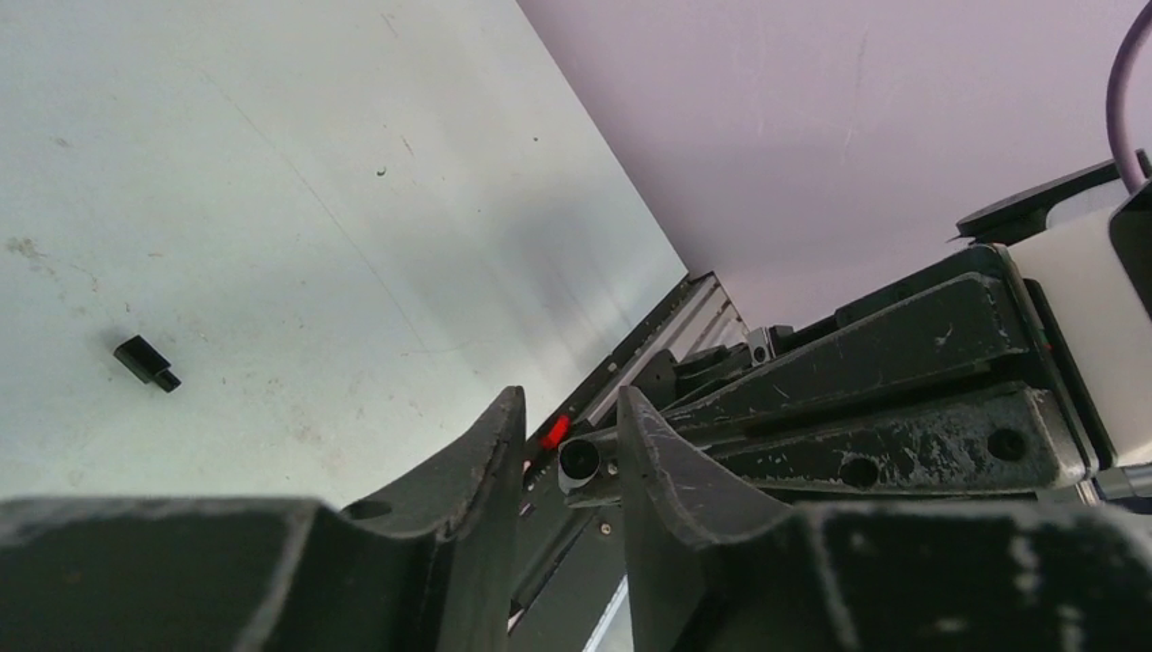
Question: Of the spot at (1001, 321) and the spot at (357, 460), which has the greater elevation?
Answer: The spot at (1001, 321)

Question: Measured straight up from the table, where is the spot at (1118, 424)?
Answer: 36.1 centimetres

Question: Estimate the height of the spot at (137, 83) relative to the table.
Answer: 0.0 centimetres

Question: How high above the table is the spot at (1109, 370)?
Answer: 36.4 centimetres

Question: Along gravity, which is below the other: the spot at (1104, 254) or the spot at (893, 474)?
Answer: The spot at (893, 474)

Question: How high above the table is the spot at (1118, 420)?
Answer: 36.1 centimetres

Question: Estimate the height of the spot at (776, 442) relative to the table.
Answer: 29.4 centimetres

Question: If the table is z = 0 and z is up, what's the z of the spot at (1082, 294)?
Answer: 36.7 centimetres

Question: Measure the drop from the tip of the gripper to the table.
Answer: 26.6 centimetres

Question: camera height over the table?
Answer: 36.7 centimetres

